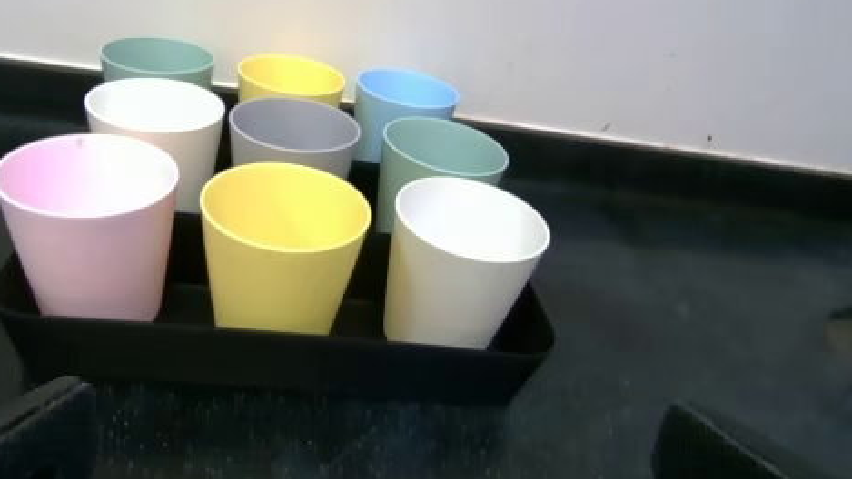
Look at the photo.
Ignore everything else; how wide is the white cup at column 456, row 296, in centimetres? Use a full sentence.

The estimated width of the white cup at column 456, row 296 is 6.6 centimeters.

how wide the yellow cup at column 282, row 209 is, in centimetres? Use a full sentence.

Width-wise, the yellow cup at column 282, row 209 comes in at 6.4 centimeters.

